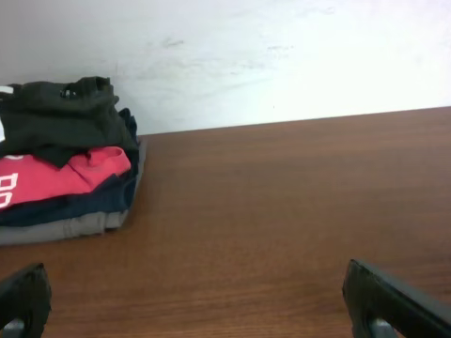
Is the black garment located at (x=54, y=120) beyond where the jaws end up after a 70 centimetres advance along their pointing direction?
(a) No
(b) Yes
(a) No
The fabric located at (x=27, y=179): left or right of the hand?
(a) left
(b) right
(a) left
How far ahead of the fingertips, along the approach axis, is the fabric located at (x=27, y=179)?
(a) 24.5 centimetres
(b) 162.2 centimetres
(c) 86.4 centimetres
(d) 46.1 centimetres
(a) 24.5 centimetres
How far must I translate sideways so my jaws align with the black garment located at (x=54, y=120)?
(a) 18.0 centimetres to the right
(b) 18.0 centimetres to the left
(b) 18.0 centimetres to the left
